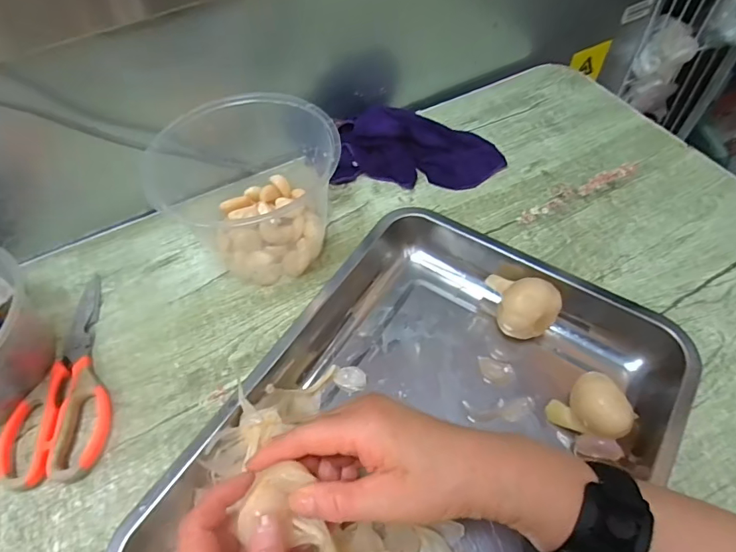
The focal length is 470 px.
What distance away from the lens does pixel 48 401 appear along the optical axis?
406mm

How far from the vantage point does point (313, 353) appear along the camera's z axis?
1.360 ft

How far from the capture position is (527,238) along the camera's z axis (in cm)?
50.1

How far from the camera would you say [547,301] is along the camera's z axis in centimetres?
39.5

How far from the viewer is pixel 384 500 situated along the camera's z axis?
0.832ft

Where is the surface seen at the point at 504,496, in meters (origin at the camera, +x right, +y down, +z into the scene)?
(0.075, 0.121, 0.257)

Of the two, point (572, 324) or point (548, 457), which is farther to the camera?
point (572, 324)

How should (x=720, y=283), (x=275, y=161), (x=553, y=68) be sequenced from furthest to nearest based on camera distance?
(x=553, y=68) > (x=275, y=161) > (x=720, y=283)

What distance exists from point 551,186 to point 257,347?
1.230ft

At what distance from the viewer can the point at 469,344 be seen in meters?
0.432

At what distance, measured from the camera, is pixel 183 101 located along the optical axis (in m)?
0.581

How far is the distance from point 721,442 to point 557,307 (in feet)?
0.528

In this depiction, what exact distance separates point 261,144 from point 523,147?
32.8 cm

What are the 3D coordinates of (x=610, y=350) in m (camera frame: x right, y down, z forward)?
(0.213, 0.065, 0.410)

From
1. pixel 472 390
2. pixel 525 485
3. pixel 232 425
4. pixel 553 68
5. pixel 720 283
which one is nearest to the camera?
pixel 525 485

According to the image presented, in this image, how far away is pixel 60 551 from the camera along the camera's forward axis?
350mm

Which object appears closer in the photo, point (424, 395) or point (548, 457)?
point (548, 457)

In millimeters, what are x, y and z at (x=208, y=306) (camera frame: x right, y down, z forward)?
(-160, 30, 467)

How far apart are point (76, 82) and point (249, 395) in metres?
0.401

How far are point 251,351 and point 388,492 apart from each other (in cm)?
22.5

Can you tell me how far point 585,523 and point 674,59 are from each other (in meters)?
0.830

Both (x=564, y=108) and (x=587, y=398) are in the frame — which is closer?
(x=587, y=398)

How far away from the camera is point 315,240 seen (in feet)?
1.573
